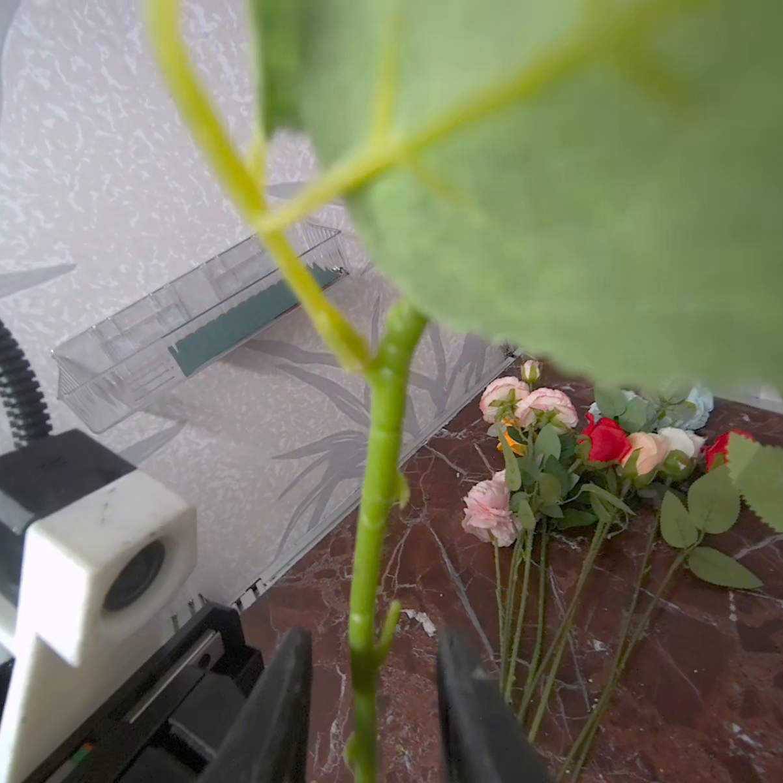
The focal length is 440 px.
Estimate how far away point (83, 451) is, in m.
0.111
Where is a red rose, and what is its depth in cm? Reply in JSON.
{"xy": [609, 442], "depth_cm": 50.7}
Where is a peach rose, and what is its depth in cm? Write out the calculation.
Pixel: (544, 400)
Edges: (517, 406), (574, 408)
Size in pixels = √((574 - 517)² + (408 - 406)²) = 57 px
True size ≈ 7.3 cm
Depth = focal length × true size / size in pixels = 440 × 7.3 / 57 = 56.4 cm
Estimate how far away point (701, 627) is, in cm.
41.4
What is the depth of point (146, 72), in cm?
49.8
